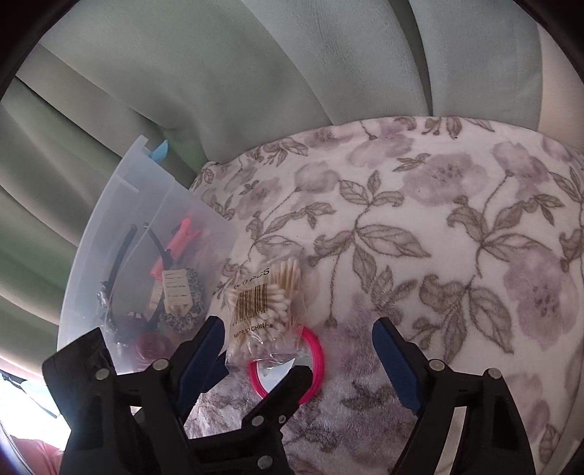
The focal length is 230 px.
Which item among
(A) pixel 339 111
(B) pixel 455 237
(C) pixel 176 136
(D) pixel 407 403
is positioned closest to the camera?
(D) pixel 407 403

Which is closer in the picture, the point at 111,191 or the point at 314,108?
the point at 111,191

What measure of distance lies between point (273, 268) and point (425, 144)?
184 millimetres

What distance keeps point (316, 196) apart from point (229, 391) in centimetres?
21.0

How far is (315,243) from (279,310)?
0.229ft

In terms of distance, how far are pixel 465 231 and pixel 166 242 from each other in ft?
0.841

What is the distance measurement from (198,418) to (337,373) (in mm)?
177

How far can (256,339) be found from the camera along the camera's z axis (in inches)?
5.91

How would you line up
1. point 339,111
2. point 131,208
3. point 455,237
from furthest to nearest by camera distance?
point 339,111 > point 131,208 > point 455,237

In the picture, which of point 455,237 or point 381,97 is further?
point 381,97

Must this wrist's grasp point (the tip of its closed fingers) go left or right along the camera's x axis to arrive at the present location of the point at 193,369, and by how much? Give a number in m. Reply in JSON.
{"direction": "left", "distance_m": 0.041}

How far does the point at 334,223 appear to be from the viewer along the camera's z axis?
0.191 m

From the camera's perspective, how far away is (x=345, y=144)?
222 mm

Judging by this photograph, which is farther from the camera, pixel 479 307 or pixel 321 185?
pixel 321 185

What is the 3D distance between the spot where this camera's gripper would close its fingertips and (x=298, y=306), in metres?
0.038

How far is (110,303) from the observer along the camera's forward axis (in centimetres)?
14.7

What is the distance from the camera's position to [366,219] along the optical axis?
0.174 m

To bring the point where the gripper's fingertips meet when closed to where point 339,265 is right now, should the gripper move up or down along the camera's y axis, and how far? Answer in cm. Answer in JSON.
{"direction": "up", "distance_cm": 3.0}

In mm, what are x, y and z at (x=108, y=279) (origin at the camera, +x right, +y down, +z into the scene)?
(-163, 19, 143)

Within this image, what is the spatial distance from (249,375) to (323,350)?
0.236 feet

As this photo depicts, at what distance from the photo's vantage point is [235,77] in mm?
183

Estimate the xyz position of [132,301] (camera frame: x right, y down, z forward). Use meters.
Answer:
(-0.156, 0.042, 0.169)

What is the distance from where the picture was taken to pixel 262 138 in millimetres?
294

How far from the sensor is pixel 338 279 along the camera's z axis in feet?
0.550

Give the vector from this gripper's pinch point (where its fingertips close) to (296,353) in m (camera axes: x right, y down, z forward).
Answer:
(-0.001, 0.037, 0.032)

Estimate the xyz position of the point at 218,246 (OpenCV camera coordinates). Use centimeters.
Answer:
(-9.1, -1.3, 24.9)

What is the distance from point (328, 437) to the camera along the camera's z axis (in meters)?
0.118
